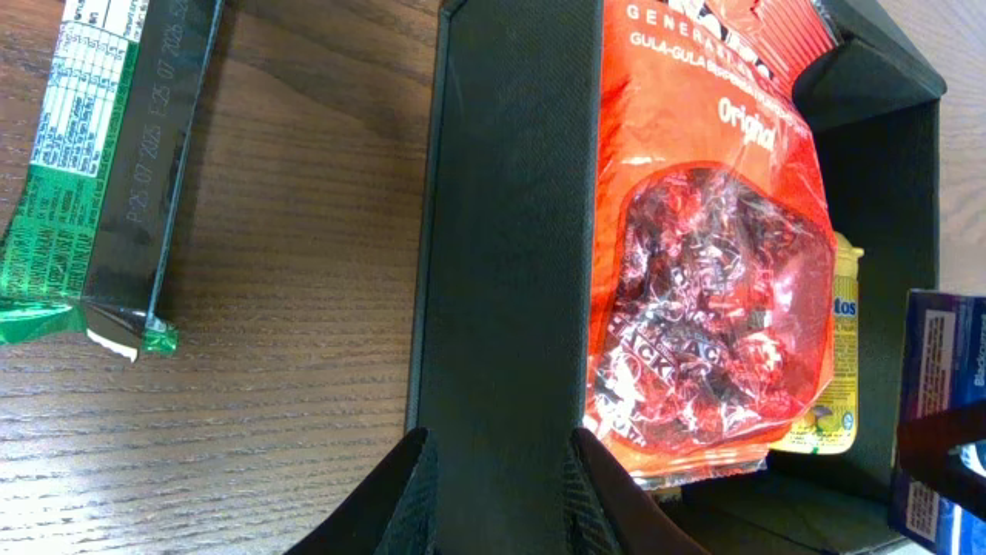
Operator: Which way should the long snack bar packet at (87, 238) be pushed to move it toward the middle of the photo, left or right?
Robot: Right.
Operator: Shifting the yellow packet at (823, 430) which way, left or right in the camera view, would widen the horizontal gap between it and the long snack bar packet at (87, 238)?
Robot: Right.
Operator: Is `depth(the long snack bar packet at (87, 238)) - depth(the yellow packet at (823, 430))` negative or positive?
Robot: Negative.
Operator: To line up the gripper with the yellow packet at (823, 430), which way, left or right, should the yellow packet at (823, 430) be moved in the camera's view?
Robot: Left.
